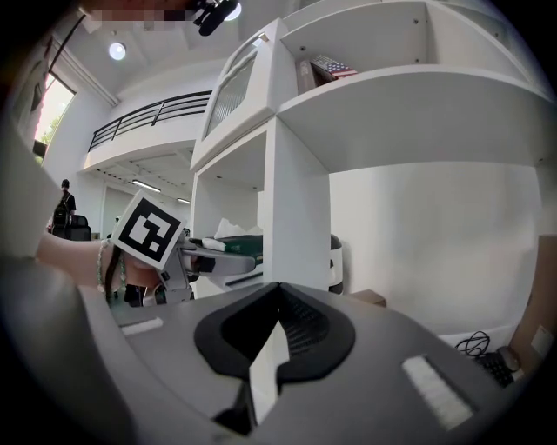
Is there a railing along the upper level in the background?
Yes, a dark one.
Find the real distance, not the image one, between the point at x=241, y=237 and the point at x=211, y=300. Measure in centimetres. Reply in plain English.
The Euclidean distance from the point at x=241, y=237 to the point at x=211, y=300 measures 15.3cm.
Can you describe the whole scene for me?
A wide-angle wrist or gripper camera looks out over a grey surface toward a white shelving unit in a bright, high-ceilinged room. On the left, a person's arm is next to a gripper-like device, with an upper level and its railing behind. A dark cable lies near the right edge.
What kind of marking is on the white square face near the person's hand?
A black-and-white blocky square marker pattern.
